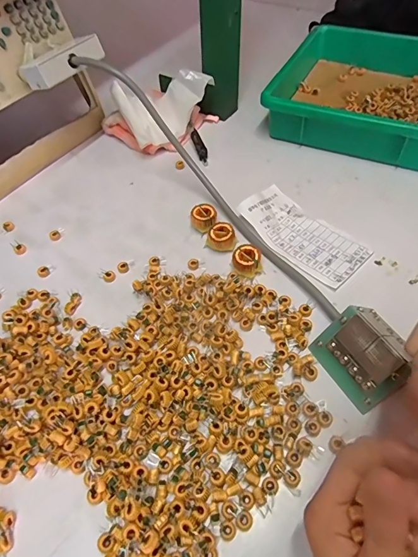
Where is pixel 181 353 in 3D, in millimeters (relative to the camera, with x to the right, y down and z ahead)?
(-24, 66, 327)

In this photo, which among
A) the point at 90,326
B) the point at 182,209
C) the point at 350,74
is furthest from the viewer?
the point at 350,74

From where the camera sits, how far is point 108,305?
371 mm

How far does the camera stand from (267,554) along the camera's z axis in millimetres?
245

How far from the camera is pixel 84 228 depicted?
1.434 ft

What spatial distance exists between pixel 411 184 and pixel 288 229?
172 millimetres

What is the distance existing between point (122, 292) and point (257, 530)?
0.768ft

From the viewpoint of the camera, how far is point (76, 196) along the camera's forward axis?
472 millimetres

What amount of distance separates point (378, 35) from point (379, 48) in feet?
0.066

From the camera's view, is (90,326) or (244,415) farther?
(90,326)

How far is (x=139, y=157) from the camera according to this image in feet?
1.686

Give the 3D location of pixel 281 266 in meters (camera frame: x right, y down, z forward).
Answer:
(0.073, -0.012, 0.382)

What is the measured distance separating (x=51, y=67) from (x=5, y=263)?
0.709 feet

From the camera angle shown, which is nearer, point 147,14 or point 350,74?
point 350,74

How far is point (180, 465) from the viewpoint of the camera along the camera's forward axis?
0.273 meters

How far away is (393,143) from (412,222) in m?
0.101

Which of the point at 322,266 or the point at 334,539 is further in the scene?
the point at 322,266

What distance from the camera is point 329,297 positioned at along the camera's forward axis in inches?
14.10

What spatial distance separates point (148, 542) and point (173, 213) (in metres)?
0.320

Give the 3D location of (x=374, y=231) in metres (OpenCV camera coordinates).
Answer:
(0.178, -0.050, 0.403)

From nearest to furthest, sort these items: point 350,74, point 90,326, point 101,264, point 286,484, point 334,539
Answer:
1. point 334,539
2. point 286,484
3. point 90,326
4. point 101,264
5. point 350,74

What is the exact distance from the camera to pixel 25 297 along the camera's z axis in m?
0.374

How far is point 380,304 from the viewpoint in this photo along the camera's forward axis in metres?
0.350
